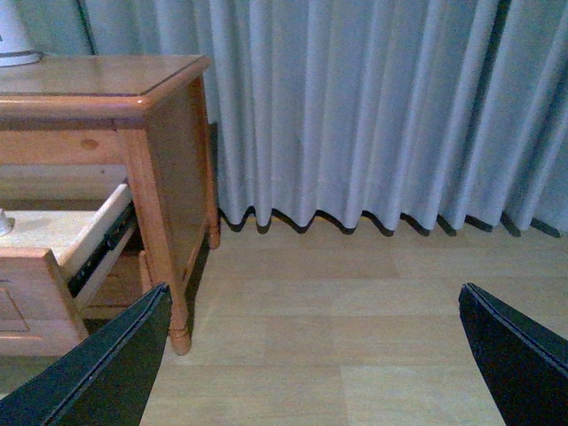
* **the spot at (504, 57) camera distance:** 78.1 cm.
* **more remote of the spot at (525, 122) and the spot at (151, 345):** The spot at (525, 122).
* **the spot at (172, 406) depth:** 62.4 cm.
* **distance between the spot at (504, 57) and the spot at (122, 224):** 85.8 cm.
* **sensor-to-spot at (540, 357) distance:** 7.2 cm.
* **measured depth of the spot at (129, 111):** 41.9 cm.
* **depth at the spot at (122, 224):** 49.8 cm.
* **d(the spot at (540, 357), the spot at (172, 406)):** 68.0 cm.
